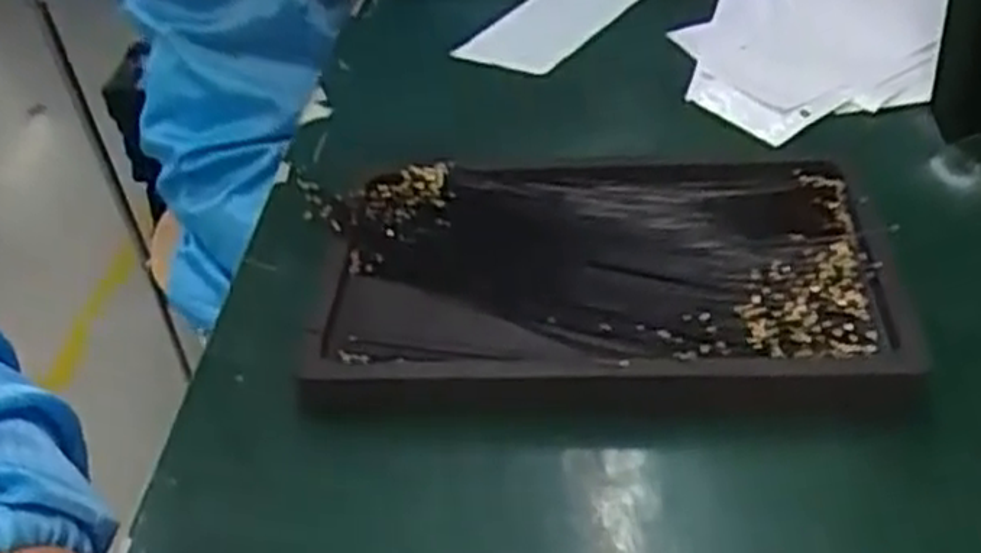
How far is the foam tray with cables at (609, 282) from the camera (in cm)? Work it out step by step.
Edges: (307, 329), (918, 321)
Real span ≈ 27.7 cm
Span in pixels = √((918 − 307)² + (329 − 321)²) = 611 px
Focal length ≈ 1020 px
Distance = focal length × real span ÷ span in pixels = 1020 × 27.7 ÷ 611 = 46.2 cm
